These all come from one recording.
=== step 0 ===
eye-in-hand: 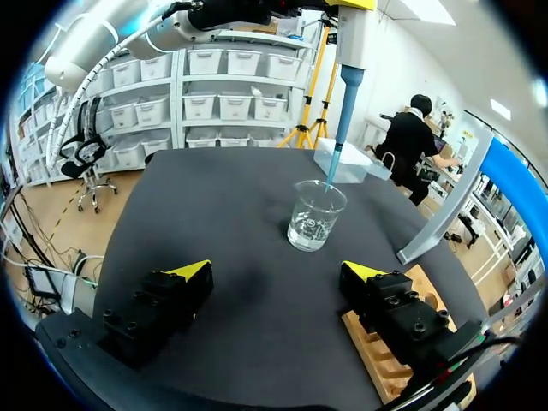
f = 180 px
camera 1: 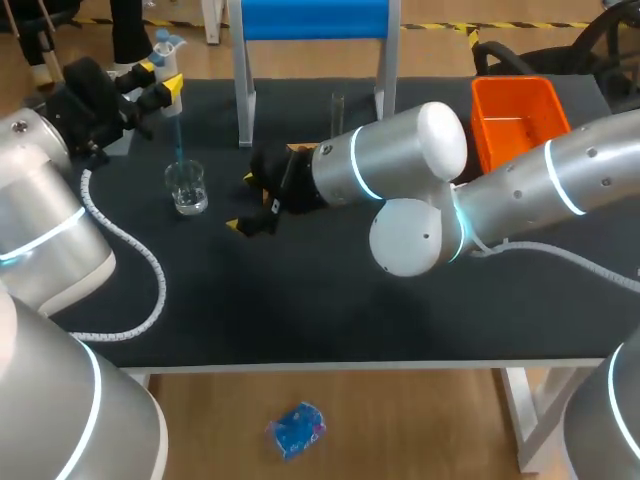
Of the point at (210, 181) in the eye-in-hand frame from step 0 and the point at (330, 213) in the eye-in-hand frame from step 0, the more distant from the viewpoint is the point at (210, 181) in the eye-in-hand frame from step 0.
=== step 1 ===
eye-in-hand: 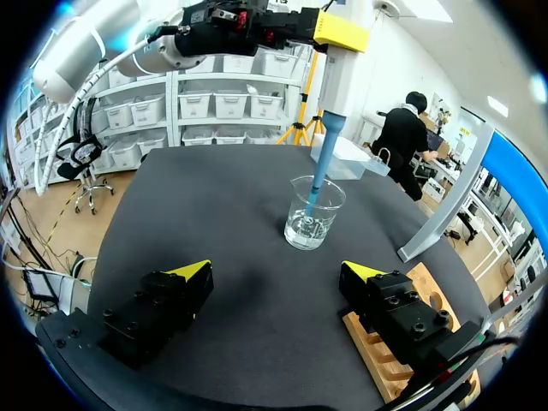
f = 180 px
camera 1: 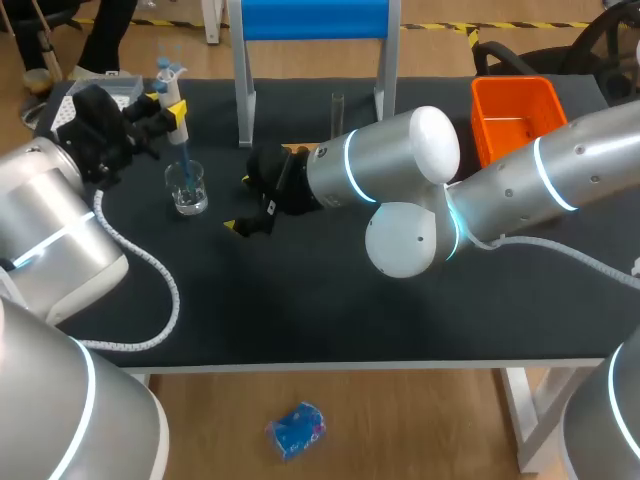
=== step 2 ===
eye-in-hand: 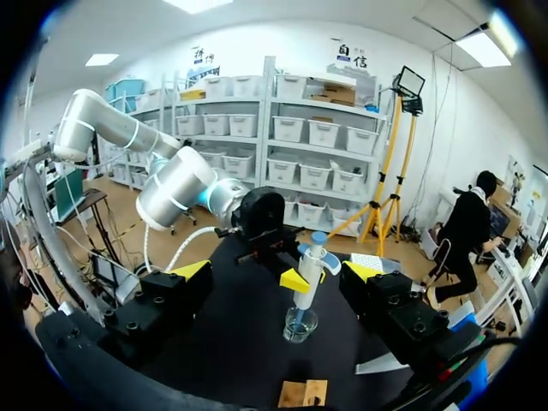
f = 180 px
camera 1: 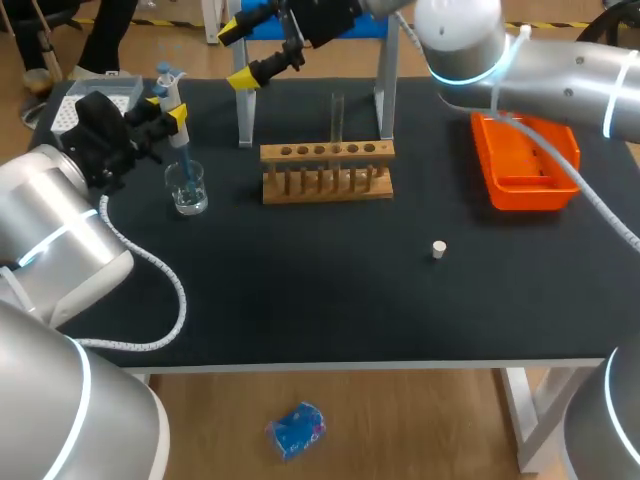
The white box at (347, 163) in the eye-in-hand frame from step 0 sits 38 cm from the camera.
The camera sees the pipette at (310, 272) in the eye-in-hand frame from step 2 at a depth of 21 cm.
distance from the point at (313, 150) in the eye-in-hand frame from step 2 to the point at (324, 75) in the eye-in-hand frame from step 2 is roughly 74 cm
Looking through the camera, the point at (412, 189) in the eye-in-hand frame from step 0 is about 125 cm away.
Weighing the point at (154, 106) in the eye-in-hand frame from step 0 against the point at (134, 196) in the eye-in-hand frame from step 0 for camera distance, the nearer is the point at (134, 196) in the eye-in-hand frame from step 0.
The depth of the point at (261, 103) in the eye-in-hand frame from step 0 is 144 cm.
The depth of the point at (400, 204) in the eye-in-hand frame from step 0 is 39 cm.
